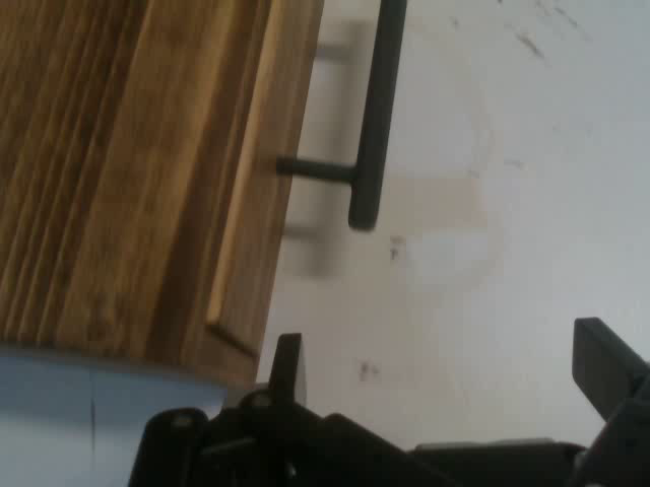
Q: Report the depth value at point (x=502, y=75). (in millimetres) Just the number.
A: 406
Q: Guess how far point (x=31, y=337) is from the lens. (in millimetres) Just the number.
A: 227
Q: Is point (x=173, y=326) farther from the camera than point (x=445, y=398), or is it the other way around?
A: point (x=445, y=398)
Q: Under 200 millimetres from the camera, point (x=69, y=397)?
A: No
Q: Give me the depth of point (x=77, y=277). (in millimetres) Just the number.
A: 234
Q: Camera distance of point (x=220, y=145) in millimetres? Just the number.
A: 250
